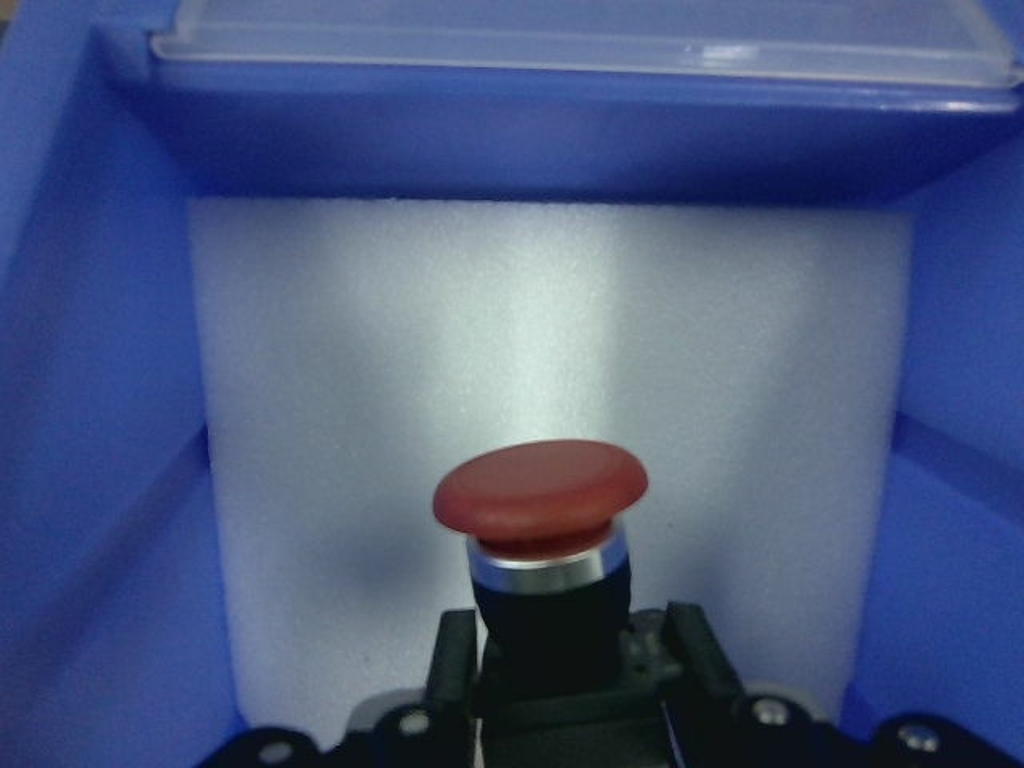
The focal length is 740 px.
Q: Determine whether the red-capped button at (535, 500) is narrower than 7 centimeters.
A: Yes.
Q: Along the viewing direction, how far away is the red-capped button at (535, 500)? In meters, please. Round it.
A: 0.13 meters.
